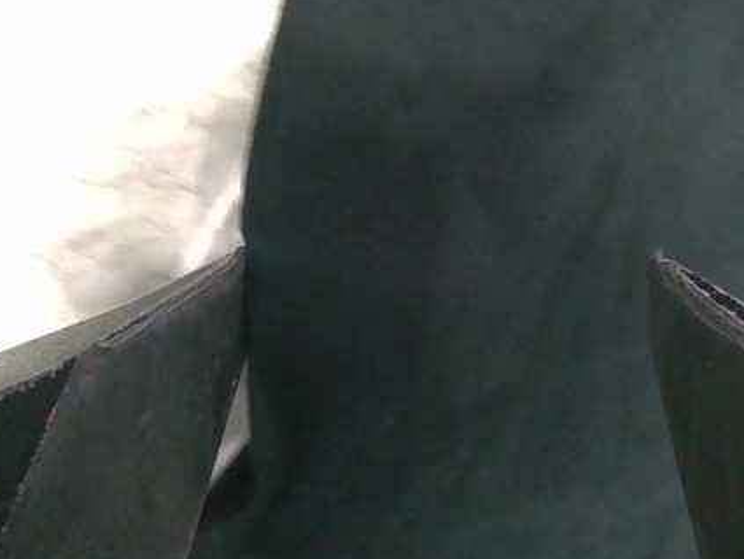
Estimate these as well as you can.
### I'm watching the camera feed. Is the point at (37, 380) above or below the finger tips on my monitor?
below

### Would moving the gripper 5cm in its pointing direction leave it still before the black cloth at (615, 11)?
yes

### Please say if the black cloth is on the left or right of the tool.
right

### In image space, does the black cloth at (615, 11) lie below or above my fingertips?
above

